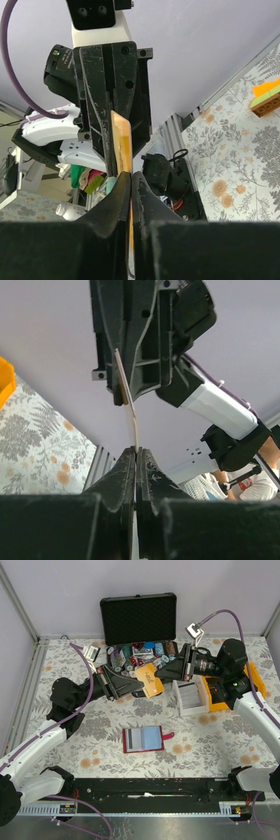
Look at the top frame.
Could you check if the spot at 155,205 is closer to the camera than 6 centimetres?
nope
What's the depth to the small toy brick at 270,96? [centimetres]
about 54.0 centimetres
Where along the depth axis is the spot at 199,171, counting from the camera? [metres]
about 0.652 metres
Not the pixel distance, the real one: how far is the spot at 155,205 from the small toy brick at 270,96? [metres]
about 0.536 metres
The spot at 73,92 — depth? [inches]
about 13.3 inches
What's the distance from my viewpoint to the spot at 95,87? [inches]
about 8.7 inches
